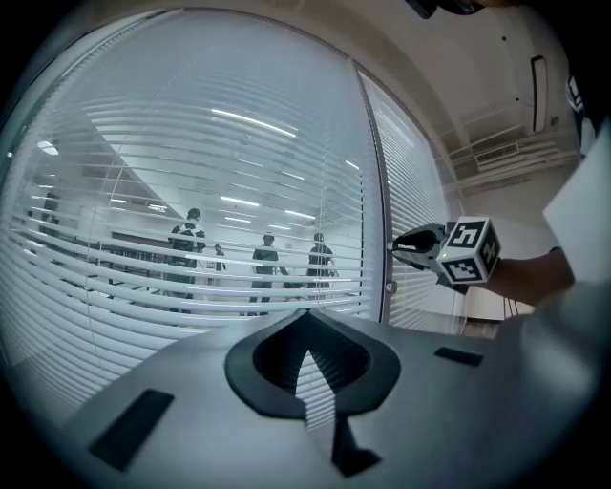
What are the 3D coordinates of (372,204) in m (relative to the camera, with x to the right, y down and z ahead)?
(0.159, -0.092, 0.320)

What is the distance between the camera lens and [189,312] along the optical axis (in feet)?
0.467

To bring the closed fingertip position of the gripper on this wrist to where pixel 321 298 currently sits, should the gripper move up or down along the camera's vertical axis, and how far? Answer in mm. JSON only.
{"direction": "down", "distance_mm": 41}

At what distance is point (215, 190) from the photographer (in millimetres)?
171

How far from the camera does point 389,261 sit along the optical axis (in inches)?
12.38

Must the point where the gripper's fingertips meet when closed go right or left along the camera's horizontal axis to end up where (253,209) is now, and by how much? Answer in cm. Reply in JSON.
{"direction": "left", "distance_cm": 8.3}

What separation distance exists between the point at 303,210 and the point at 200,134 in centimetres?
20.5

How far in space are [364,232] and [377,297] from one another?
5.95 inches

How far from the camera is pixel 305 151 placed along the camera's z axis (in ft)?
0.801

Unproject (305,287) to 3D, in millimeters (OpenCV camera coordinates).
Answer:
(-2, 70, 225)

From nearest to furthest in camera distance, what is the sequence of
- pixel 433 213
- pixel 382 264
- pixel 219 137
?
pixel 219 137
pixel 382 264
pixel 433 213

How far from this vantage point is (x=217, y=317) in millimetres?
159

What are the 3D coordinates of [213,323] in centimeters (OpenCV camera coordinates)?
(-12.0, 10.3, 15.3)

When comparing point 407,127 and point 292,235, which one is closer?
point 292,235

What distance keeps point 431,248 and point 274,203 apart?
0.286 m

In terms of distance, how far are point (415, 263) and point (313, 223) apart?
0.207m

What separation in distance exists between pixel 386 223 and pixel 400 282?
16.9cm

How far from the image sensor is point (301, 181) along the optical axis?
0.234 metres

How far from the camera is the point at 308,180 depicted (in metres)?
0.241

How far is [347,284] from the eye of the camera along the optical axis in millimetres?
265

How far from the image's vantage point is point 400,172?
16.64 inches

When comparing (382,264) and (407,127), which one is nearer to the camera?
(382,264)

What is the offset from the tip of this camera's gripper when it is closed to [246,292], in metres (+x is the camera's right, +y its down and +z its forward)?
(-0.089, 0.014, 0.072)

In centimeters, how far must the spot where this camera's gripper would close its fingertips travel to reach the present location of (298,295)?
11.3

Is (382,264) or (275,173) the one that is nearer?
(275,173)

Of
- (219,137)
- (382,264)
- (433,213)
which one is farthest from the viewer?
(433,213)

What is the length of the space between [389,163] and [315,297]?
0.450 m
